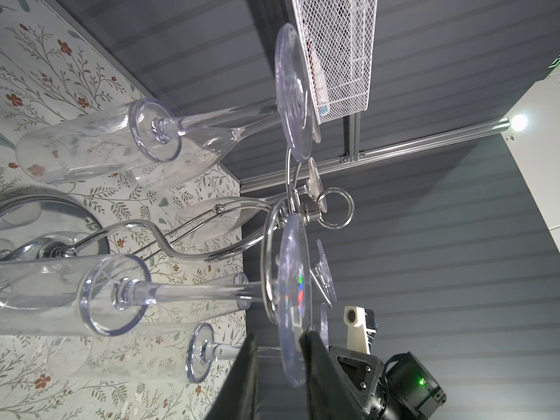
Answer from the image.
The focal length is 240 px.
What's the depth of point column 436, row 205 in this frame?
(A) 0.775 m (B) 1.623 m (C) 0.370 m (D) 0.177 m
A
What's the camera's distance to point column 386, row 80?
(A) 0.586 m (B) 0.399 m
A
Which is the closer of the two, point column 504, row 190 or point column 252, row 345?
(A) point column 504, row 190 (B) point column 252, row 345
B
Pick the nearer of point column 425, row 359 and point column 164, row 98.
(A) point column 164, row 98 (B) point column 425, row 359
A
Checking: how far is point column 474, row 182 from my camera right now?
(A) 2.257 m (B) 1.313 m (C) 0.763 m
C
